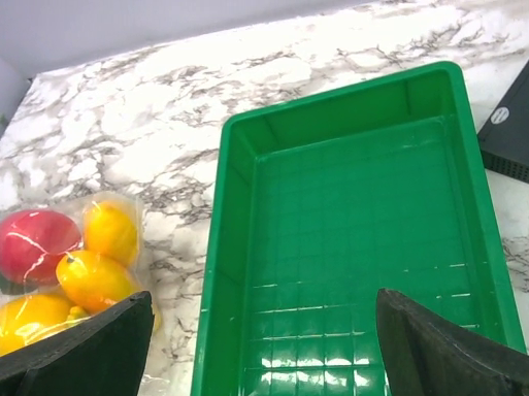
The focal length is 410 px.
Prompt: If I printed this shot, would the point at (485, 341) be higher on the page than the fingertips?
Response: no

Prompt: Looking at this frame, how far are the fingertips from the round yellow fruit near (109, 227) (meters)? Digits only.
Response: 0.308

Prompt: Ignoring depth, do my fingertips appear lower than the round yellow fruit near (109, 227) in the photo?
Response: yes

